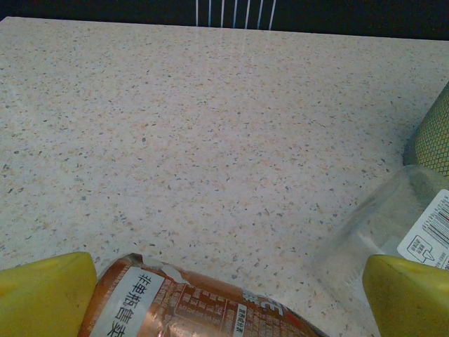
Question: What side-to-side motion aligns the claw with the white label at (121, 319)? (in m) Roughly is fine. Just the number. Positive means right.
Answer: -0.04

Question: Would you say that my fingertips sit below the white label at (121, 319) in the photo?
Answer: no

